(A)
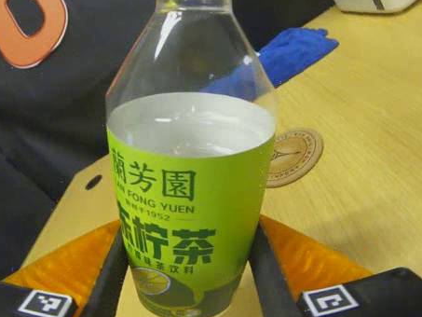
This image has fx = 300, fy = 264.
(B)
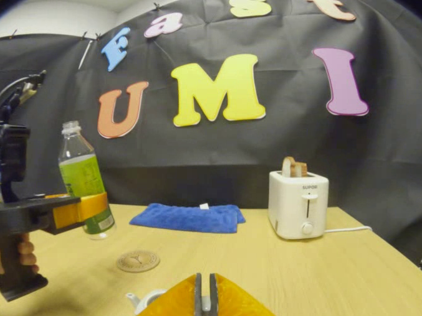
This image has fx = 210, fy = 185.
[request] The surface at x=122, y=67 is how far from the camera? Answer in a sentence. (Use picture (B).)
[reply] It's 1.046 meters away.
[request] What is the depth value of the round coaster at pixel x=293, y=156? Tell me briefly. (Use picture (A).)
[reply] Looks like 0.326 meters.
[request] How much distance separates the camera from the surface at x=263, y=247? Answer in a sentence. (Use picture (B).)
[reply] The camera is 0.408 meters from the surface at x=263, y=247.
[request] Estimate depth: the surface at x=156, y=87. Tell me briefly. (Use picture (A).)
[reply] Maybe 0.088 meters.
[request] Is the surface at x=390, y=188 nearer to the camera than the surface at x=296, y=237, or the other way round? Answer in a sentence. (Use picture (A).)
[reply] The surface at x=296, y=237 is nearer the lens.
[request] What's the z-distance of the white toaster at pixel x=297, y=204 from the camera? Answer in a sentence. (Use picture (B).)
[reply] I'd estimate 0.431 meters.
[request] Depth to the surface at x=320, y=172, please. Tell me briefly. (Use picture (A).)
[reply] Depth: 0.290 meters.
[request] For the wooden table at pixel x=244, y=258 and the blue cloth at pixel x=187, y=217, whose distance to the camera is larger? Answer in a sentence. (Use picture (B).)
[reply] That would be the blue cloth.
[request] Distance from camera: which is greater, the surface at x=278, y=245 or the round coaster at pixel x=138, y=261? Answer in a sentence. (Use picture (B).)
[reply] The surface at x=278, y=245 is farther.
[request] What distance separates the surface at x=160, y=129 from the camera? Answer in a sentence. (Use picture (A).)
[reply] The depth is 0.089 meters.
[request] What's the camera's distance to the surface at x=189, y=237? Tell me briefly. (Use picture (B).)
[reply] Roughly 0.491 meters.
